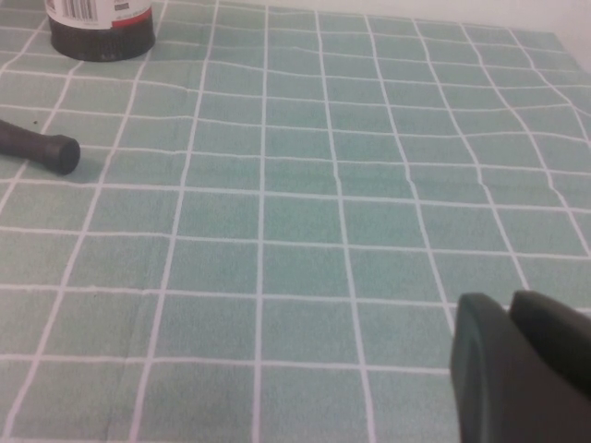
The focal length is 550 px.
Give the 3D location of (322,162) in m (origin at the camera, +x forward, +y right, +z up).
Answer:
(0.396, 0.025, 0.047)

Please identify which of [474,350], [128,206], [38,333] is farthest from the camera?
[128,206]

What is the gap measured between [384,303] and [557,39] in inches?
19.93

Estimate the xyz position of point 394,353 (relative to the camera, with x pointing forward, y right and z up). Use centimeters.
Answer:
(27.5, 5.3, -6.2)

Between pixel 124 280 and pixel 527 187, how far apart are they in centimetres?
28.7

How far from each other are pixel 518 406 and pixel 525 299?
4.4 centimetres

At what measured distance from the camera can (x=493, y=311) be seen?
0.105 metres

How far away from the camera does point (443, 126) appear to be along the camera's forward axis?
0.460 m

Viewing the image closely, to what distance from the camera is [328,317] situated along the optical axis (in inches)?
11.28

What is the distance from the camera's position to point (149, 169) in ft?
1.201

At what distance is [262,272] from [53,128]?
0.200 m

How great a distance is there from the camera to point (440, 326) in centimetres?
29.2

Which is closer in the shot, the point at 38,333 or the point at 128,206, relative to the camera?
the point at 38,333

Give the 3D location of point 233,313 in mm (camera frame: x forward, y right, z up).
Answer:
(280, -28, -43)

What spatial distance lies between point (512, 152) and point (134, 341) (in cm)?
32.4

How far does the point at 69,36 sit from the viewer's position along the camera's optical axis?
472 millimetres

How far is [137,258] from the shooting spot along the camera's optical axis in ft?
0.990

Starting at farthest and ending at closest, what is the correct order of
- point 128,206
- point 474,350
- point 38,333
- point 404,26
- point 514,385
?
point 404,26
point 128,206
point 38,333
point 474,350
point 514,385

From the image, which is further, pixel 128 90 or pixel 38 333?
pixel 128 90

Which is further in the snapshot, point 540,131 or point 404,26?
point 404,26

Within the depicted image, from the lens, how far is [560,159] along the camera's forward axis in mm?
439

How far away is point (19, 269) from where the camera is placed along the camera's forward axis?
11.25 inches

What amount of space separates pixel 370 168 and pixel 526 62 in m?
0.299
